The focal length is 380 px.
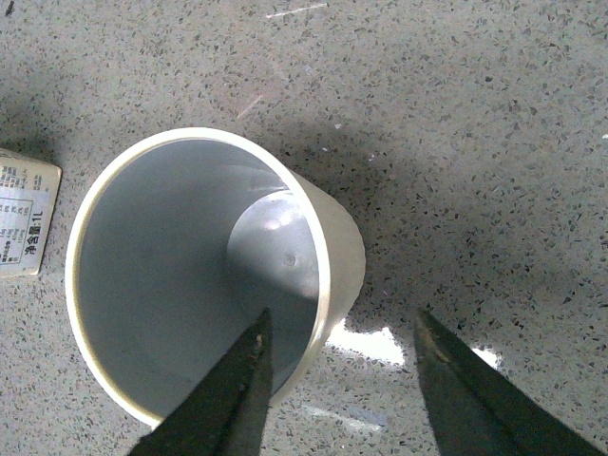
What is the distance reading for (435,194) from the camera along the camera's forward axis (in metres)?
0.177

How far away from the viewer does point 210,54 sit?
0.700 feet

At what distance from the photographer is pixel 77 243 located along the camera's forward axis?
0.116 metres

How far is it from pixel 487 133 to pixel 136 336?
16.8 centimetres

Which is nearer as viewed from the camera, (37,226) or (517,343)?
(517,343)

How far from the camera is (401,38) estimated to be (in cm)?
18.4

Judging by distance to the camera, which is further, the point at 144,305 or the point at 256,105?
the point at 256,105

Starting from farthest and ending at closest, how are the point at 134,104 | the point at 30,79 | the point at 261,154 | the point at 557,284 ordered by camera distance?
the point at 30,79, the point at 134,104, the point at 557,284, the point at 261,154

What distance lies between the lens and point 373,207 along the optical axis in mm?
185

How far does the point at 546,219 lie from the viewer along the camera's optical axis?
0.164 metres

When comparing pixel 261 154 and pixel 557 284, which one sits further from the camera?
pixel 557 284

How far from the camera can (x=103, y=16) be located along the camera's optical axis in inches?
9.27

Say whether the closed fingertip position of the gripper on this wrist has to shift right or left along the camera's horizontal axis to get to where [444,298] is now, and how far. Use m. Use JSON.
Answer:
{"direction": "right", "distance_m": 0.057}

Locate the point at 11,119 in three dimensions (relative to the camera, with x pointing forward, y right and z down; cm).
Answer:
(25.5, -19.9, -7.7)

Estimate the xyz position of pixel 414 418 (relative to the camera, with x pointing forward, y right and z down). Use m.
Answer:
(0.177, 0.052, 0.088)

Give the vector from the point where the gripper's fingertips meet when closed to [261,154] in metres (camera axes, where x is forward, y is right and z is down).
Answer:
(0.000, -0.019, -0.043)

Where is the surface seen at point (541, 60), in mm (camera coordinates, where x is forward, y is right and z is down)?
(167, 105, -77)

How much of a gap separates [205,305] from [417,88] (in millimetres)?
143

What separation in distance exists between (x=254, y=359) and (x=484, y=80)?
16.5 cm

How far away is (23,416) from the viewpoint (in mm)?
246

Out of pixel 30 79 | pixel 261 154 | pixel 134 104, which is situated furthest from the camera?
pixel 30 79

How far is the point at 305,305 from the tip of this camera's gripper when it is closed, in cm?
9.2

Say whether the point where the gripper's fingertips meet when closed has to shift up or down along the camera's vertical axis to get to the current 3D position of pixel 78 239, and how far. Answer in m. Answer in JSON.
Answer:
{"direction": "up", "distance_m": 0.020}

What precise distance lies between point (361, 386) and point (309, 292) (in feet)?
0.172

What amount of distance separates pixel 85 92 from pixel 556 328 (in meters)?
0.290

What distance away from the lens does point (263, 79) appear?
0.204m
